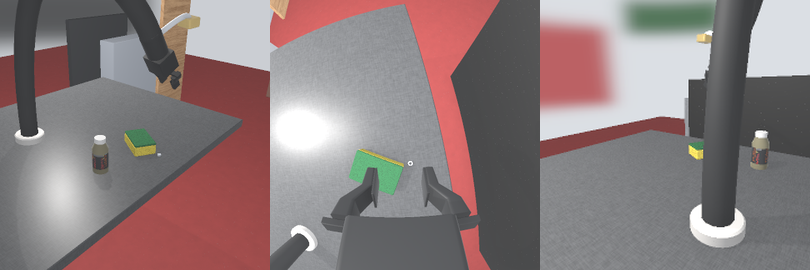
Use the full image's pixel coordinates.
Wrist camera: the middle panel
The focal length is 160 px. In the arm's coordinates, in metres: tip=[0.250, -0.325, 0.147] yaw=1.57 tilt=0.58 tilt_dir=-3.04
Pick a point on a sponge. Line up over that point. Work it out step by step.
Sponge: at (383, 166)
Going straight down, the gripper lands at: (406, 150)
Gap right in the picture ≈ -0.045 m
Gap up in the picture ≈ -0.028 m
Picture right, in the arm's axes = (cos(yaw), sin(yaw)) = (cos(1.57), sin(1.57)) = (0.001, 1.000)
Picture up, in the arm's axes = (-sin(yaw), cos(yaw)) = (-1.000, 0.001)
Move = gap right × picture right + gap up × picture up = -0.045 × (0.001, 1.000) + (-0.028) × (-1.000, 0.001) = (0.028, -0.045) m
Goal = tip + move = (0.250, -0.325) + (0.028, -0.045) = (0.278, -0.370) m
Distance to move = √(0.028² + (-0.045)²) = 0.053 m
Lined up before the move (within 0.02 m)? 0.053 ≥ 0.02, so no
